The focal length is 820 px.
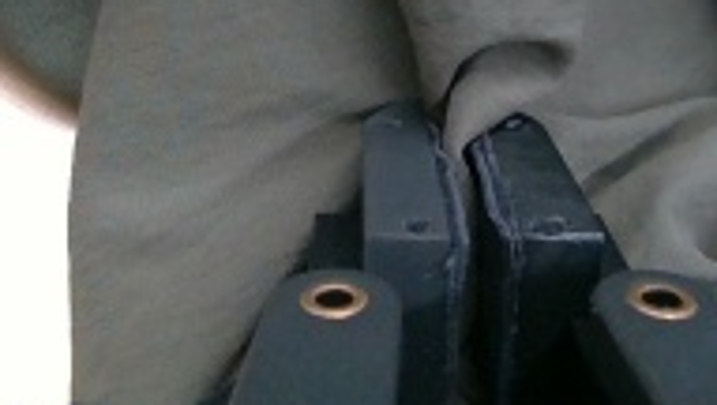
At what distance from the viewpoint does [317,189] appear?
96 mm

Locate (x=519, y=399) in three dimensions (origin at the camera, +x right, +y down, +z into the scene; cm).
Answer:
(1.6, 2.0, 8.3)

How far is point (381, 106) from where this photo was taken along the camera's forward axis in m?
0.10

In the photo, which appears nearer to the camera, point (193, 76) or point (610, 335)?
point (610, 335)

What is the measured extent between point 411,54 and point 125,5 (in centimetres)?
3.6

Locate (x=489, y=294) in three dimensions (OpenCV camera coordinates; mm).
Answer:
(13, 9, 83)

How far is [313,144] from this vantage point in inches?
3.84

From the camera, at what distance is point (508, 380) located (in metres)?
0.08

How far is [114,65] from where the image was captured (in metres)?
0.09

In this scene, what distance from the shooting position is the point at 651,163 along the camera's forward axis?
0.11 metres

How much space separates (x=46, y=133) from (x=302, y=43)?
1.22 inches

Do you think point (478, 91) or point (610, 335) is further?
point (478, 91)

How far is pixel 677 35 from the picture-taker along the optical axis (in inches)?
5.25

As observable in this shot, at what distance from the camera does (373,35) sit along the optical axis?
0.10 meters

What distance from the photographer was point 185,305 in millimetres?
89

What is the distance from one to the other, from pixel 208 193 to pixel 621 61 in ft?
0.23

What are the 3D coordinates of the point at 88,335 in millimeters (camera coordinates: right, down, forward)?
(-28, 14, 86)

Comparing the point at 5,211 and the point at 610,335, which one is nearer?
the point at 610,335

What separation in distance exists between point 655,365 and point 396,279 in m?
0.03
